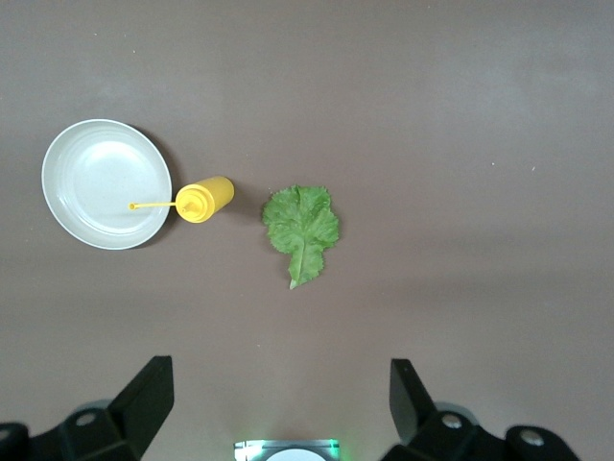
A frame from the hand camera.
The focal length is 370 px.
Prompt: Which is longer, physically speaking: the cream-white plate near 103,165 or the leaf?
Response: the cream-white plate

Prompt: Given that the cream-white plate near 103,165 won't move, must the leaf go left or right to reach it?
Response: left

